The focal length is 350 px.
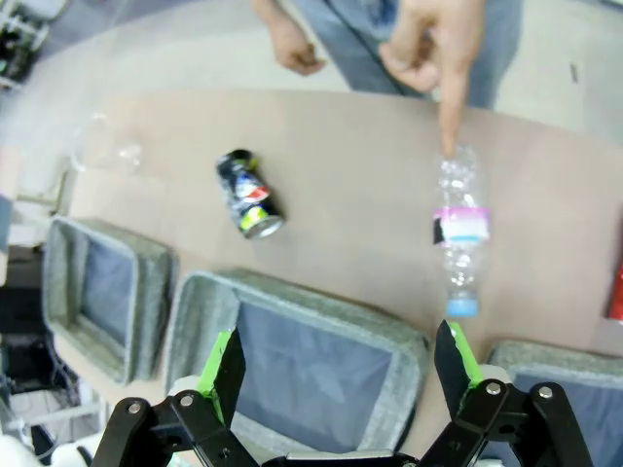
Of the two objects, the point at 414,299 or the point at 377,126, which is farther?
the point at 377,126

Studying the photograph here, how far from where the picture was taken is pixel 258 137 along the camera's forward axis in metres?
0.473

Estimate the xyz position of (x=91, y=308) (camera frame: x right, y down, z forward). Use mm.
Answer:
(-427, 131, 594)

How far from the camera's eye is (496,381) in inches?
3.98

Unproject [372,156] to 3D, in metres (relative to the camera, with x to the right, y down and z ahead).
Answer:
(0.071, -0.099, 0.406)

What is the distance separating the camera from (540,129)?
0.327 metres

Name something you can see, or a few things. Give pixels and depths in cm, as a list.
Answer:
- bottle (458, 228): 31.3 cm
- dark can (247, 192): 41.9 cm

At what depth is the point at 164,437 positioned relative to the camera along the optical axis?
0.099m

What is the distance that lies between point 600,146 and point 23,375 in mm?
3134

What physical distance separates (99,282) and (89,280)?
40 millimetres

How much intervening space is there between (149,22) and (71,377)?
2616 mm

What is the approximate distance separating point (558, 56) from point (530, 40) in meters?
0.130

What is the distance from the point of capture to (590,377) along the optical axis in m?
0.218

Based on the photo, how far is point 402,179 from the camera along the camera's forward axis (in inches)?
15.33

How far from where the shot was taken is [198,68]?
1.747 metres

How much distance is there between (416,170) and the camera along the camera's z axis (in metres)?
0.384

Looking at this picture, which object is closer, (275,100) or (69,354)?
(275,100)

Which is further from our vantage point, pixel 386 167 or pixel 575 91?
pixel 575 91
